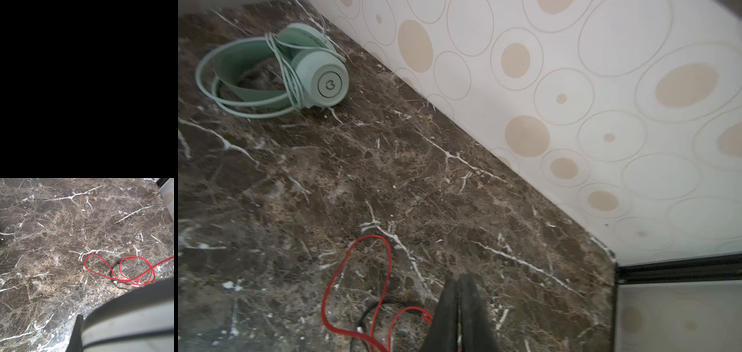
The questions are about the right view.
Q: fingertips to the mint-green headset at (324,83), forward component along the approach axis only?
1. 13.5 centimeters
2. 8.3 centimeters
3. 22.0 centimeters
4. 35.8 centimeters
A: 4.
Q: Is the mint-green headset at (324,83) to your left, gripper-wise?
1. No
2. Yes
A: 2.
